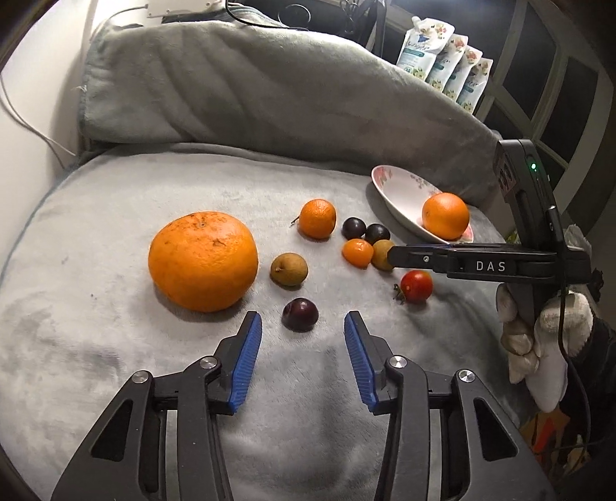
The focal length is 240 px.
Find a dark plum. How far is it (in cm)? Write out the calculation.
Position in the image: (300, 314)
Endpoints: (290, 330), (310, 300)
Apparent span = sqrt((310 - 290)^2 + (330 - 300)^2) = 36 px
Real span: about 2.4 cm
Depth = focal length * real span / apparent span = 240 * 2.4 / 36 = 16.0 cm
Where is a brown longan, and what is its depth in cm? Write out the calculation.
Position in the image: (289, 268)
Endpoints: (270, 270), (308, 270)
Apparent span = 308 - 270 = 38 px
Real span: about 2.9 cm
Depth = focal length * real span / apparent span = 240 * 2.9 / 38 = 18.3 cm
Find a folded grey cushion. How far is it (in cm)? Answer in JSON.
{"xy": [269, 89], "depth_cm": 23.8}
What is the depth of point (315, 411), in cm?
11.8
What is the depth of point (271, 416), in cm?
11.0
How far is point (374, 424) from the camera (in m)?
0.116
